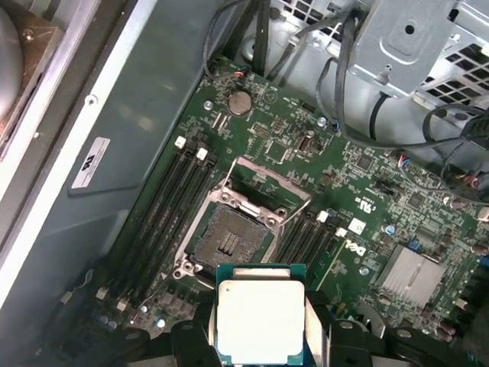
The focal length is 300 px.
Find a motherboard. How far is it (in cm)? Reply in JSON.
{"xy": [257, 180], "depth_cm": 27.3}
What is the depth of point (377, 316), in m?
0.22
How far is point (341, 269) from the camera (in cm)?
27.8
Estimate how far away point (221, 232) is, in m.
0.27
